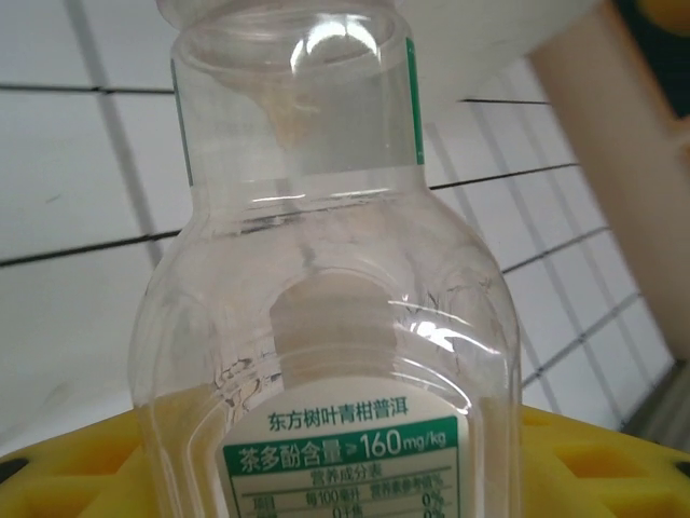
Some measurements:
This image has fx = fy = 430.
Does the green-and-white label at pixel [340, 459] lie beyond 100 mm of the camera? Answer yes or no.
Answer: No
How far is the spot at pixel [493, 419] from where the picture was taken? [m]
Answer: 0.081 m
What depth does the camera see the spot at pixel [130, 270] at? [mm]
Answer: 237 mm
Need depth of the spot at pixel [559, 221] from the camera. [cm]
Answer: 52.3 cm
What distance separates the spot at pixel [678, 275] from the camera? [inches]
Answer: 23.8 in
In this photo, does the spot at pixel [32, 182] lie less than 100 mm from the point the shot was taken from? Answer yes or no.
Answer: No
